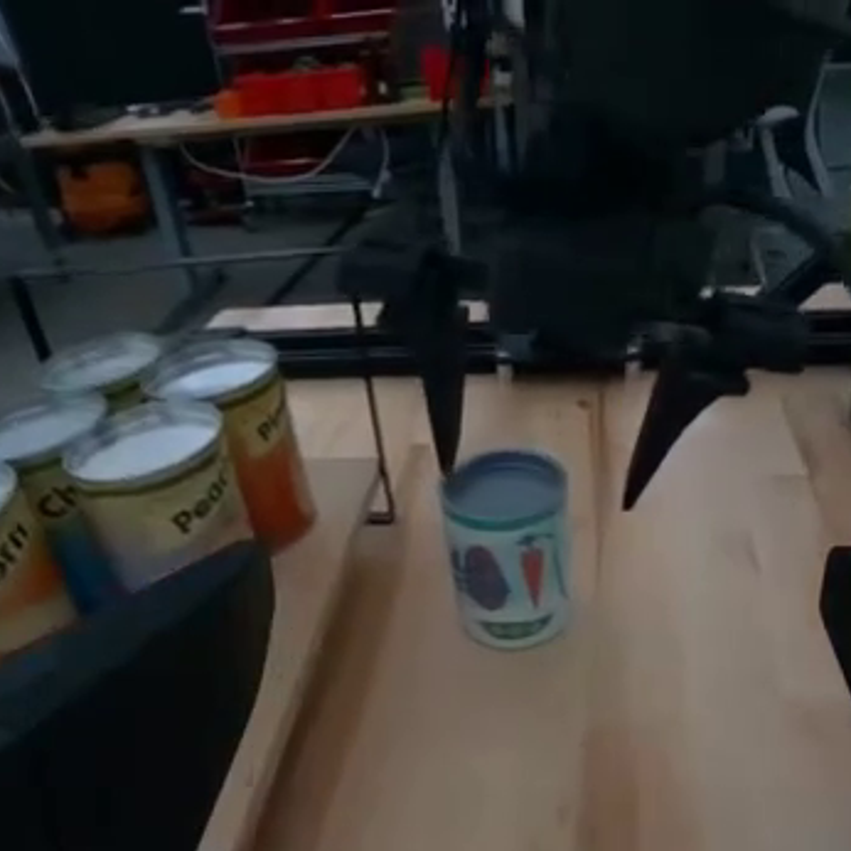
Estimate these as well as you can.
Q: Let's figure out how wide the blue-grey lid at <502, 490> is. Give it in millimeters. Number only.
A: 63
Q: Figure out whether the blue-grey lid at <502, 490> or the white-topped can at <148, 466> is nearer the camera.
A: white-topped can
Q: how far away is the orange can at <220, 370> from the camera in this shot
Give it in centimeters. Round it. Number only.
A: 39
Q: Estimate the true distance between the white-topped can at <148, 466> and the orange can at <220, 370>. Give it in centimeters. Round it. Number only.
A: 9
